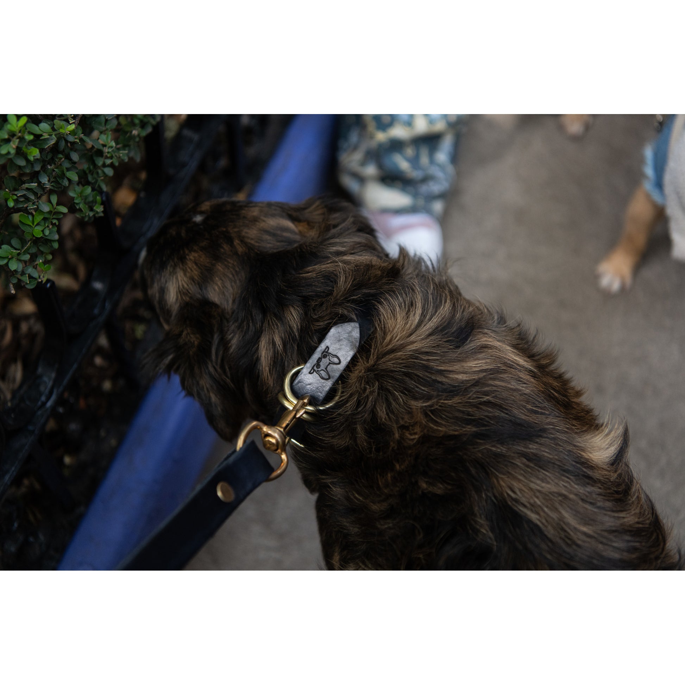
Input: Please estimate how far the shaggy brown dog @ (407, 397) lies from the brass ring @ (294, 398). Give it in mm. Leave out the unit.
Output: 75
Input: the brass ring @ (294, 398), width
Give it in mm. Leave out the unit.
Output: 36
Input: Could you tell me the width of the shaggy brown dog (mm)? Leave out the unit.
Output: 191
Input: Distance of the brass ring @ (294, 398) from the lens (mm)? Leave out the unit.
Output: 618
